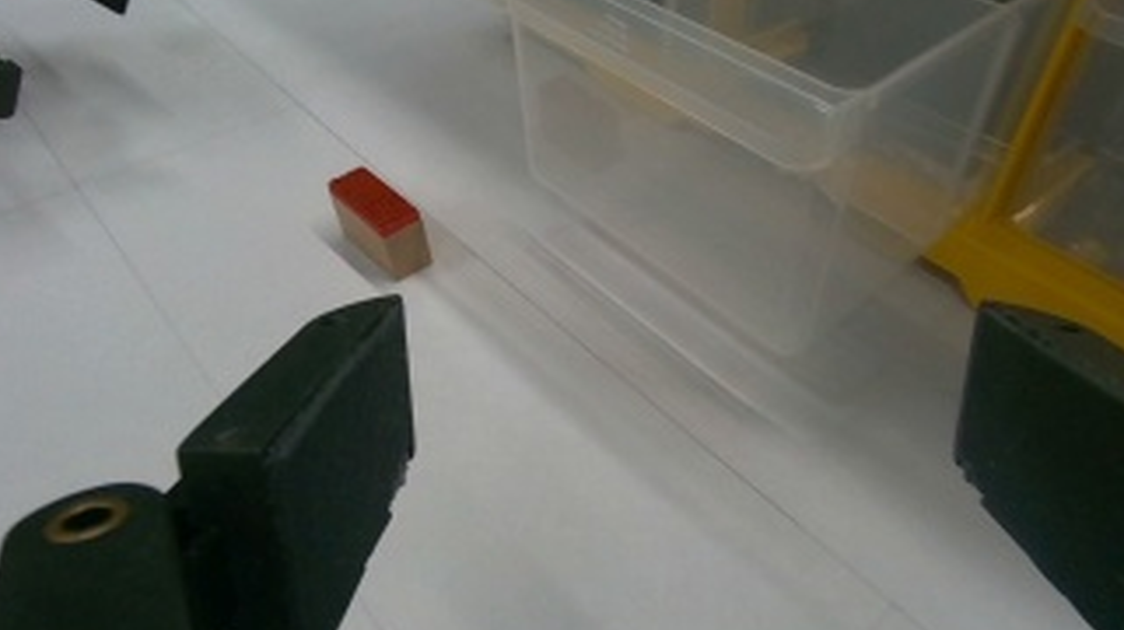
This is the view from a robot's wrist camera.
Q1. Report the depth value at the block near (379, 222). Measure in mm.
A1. Maybe 243 mm.

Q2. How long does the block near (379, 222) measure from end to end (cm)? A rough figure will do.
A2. It measures roughly 4 cm.

